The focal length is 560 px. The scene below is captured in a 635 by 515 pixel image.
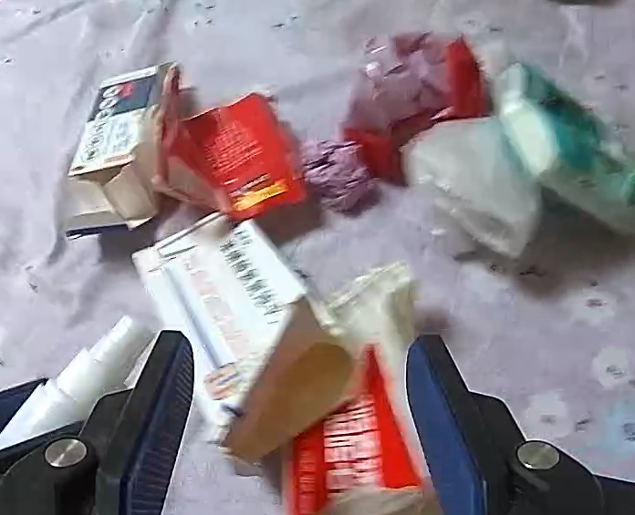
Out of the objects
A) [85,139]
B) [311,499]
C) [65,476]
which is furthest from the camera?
[85,139]

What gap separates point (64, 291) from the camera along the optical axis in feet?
0.799

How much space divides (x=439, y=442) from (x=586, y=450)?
104 millimetres

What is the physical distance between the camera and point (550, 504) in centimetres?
7.1

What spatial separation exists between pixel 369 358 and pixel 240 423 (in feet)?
0.141

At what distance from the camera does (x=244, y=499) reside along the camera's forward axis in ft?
0.591

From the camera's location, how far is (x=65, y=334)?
23.0 centimetres

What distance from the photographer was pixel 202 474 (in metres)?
0.187

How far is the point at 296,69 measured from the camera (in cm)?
31.5

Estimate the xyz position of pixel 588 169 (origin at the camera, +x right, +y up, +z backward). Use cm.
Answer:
(9.5, 2.9, -17.8)

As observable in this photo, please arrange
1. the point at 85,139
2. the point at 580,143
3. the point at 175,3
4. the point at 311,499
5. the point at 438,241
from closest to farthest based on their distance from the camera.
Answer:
the point at 311,499 < the point at 580,143 < the point at 438,241 < the point at 85,139 < the point at 175,3

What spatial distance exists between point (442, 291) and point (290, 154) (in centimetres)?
9.1

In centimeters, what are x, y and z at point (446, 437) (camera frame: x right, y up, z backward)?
(2.3, -3.2, -9.5)

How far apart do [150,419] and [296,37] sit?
0.294m

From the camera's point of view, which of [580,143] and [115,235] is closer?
[580,143]

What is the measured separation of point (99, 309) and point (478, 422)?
0.190 meters

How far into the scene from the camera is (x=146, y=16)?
0.382m

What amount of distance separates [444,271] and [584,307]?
5.8cm

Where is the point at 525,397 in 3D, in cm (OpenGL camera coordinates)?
(7.3, -5.1, -18.5)

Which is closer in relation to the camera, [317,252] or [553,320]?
[553,320]

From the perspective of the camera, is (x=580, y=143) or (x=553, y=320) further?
(x=553, y=320)

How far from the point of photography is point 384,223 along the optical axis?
239 millimetres

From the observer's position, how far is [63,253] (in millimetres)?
257
